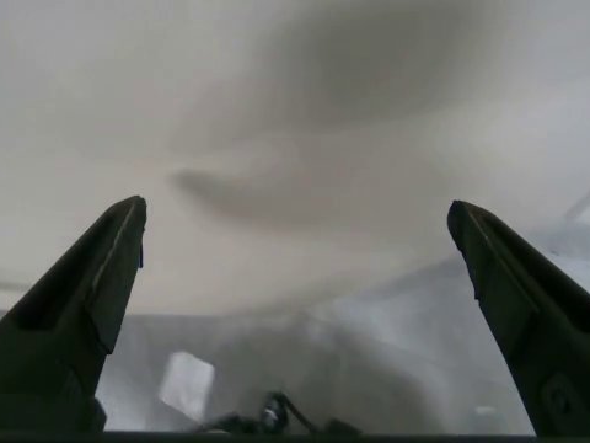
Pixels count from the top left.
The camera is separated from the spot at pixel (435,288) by 63.8 cm.
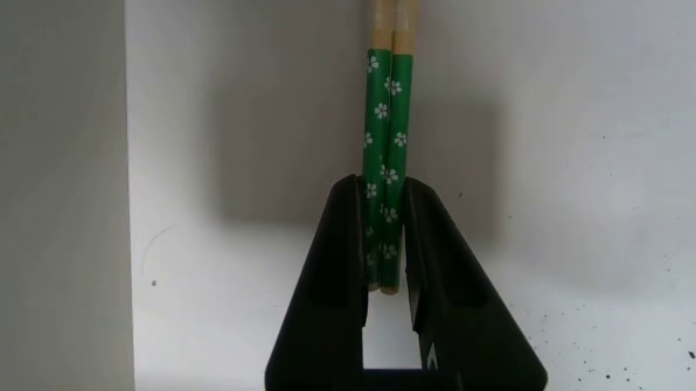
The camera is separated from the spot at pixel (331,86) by 13.5 cm.
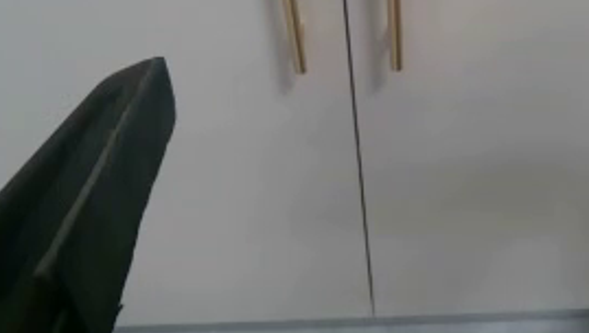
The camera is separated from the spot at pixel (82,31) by 59.5 cm.
